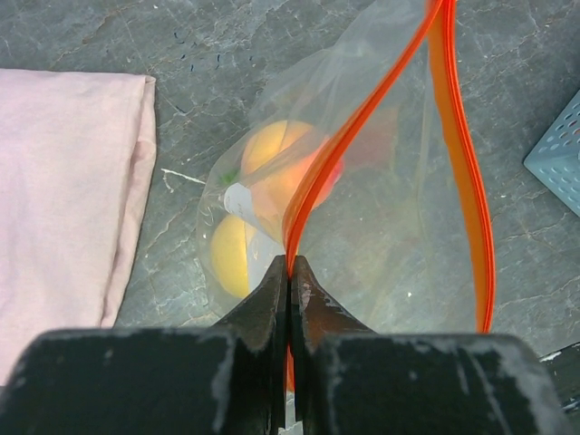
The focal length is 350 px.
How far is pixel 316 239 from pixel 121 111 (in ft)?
0.716

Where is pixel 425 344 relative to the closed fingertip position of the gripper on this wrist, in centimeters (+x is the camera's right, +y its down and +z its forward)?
(1.4, -0.7, -11.6)

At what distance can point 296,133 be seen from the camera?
1.143 ft

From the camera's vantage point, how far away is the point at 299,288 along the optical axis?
105mm

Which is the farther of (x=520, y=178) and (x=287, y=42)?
(x=520, y=178)

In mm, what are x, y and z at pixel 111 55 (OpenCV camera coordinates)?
(-177, -155, 337)

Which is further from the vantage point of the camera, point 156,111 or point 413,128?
point 413,128

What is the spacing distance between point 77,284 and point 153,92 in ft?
0.625

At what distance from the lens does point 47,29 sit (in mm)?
331

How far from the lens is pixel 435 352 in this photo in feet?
0.106

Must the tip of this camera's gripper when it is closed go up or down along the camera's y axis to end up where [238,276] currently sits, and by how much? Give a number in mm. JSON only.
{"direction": "down", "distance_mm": 39}

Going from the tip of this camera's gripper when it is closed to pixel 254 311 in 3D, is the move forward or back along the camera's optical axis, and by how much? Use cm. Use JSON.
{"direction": "back", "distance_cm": 6.0}

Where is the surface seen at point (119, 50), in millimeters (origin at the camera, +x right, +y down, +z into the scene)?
(-170, -161, 338)

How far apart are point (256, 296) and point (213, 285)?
268mm

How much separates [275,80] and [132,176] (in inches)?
6.55

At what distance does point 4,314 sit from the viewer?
12.68 inches

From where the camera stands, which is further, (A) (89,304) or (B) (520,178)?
(B) (520,178)

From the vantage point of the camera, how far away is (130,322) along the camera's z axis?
347mm

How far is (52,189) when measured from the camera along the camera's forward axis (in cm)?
30.9

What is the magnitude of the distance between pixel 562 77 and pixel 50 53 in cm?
52.8

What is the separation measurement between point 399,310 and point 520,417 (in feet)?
1.202

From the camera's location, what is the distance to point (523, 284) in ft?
1.271

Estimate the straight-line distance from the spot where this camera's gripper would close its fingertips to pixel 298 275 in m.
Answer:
0.031

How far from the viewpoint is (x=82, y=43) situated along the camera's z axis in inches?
13.15

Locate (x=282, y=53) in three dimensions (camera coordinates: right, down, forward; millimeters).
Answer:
(-13, -164, 353)
